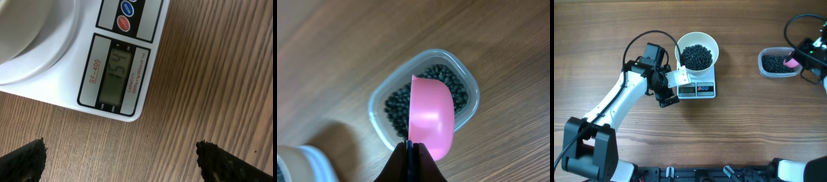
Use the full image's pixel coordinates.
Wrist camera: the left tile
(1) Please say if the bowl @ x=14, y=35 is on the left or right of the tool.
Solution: left
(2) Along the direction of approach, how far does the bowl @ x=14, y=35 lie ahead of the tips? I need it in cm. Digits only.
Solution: 1.9
